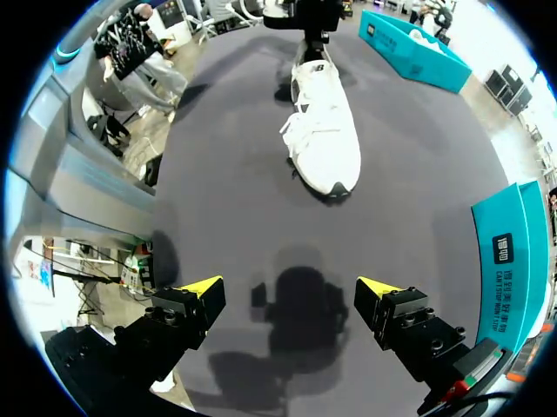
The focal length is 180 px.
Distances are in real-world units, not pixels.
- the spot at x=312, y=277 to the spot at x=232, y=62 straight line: 62 cm
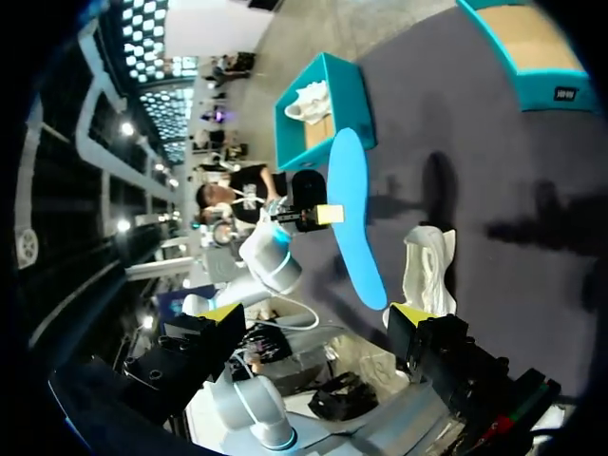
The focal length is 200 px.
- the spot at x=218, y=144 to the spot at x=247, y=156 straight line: 190 cm
